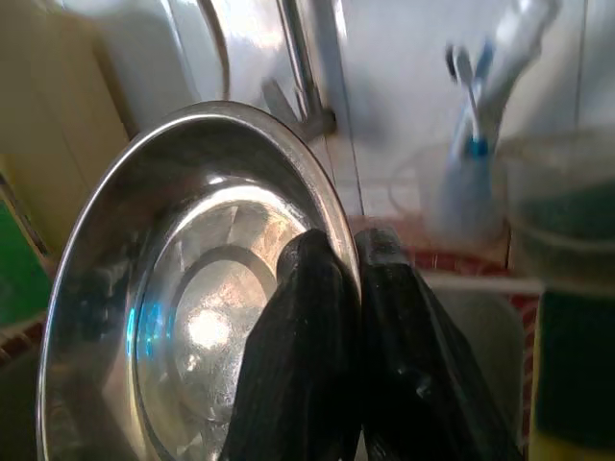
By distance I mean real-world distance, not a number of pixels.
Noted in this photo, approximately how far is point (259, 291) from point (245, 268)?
0.47 inches

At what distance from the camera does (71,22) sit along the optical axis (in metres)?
0.46

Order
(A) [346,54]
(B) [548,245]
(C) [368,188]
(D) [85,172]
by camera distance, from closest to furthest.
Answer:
(B) [548,245] < (A) [346,54] < (C) [368,188] < (D) [85,172]

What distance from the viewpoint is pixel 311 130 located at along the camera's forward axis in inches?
14.37

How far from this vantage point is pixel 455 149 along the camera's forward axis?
0.28 meters

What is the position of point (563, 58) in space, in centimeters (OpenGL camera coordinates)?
(18.8, 12.0, -28.0)

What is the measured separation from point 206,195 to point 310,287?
4.34 inches

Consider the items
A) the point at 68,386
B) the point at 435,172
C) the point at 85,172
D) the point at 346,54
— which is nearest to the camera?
the point at 68,386

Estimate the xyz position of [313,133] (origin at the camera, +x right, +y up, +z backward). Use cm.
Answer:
(0.7, 8.5, -36.9)

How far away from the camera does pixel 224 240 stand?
0.16 m

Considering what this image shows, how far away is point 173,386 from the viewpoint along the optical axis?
162 millimetres

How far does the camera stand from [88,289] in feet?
0.57

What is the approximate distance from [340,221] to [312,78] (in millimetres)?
319

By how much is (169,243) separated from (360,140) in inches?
10.01

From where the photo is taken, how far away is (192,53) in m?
0.43

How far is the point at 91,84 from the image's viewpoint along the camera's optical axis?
473 mm

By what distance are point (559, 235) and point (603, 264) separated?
0.03 m

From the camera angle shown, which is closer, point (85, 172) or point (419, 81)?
point (419, 81)

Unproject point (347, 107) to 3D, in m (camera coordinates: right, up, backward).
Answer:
(0.040, 0.113, -0.375)

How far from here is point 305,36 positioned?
0.36 metres

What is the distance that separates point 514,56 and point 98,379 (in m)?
0.28

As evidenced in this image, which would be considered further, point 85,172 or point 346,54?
point 85,172

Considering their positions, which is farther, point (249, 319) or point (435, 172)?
point (435, 172)
